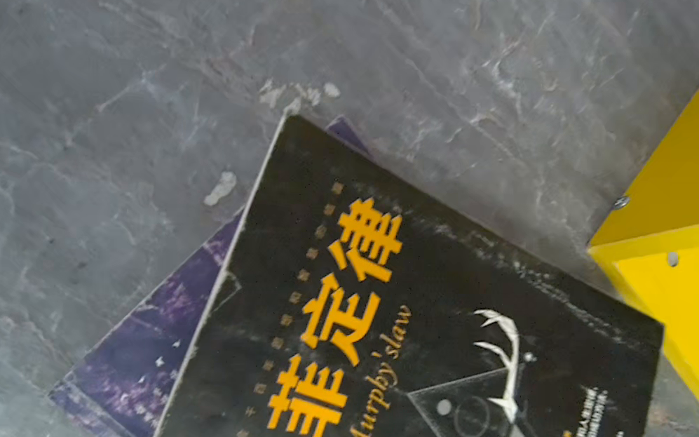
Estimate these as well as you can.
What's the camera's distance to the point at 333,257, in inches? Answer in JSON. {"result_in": 7.1}
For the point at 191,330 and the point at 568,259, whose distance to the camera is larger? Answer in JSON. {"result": "point at 568,259"}
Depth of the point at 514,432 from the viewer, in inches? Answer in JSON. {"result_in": 7.7}
